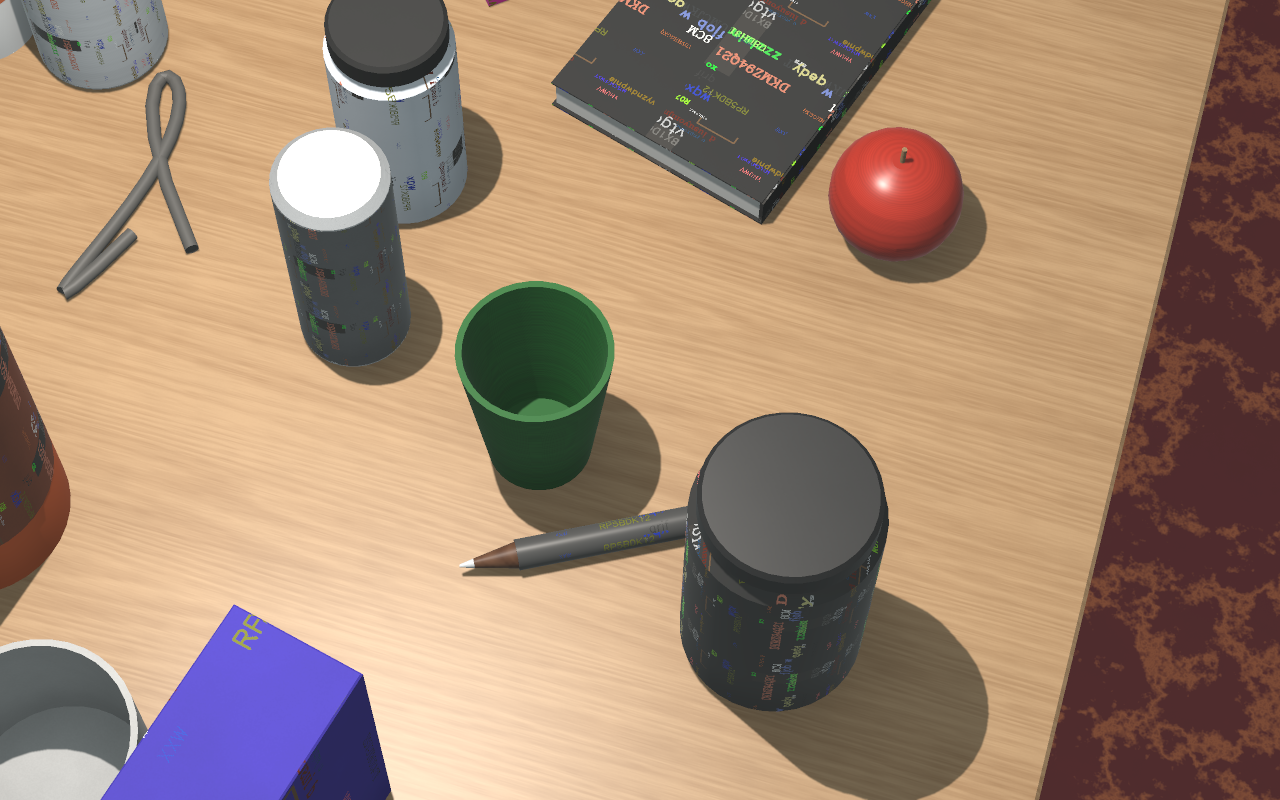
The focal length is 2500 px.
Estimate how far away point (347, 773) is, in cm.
101.9
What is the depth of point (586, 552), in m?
1.142
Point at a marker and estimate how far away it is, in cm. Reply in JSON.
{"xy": [586, 541], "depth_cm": 114.1}
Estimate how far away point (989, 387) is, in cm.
119.5
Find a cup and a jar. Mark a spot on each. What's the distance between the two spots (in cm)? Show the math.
Cup: pixel (536, 374), depth ≈ 116.8 cm
Jar: pixel (401, 95), depth ≈ 112.9 cm
Gap in the image plane ≈ 13.9 cm
Depth gap = 116.8 − 112.9 = 3.9 cm
Distance = √(gap in the image plane² + depth gap²) = √(13.9² + 3.9²) = 14.4 cm
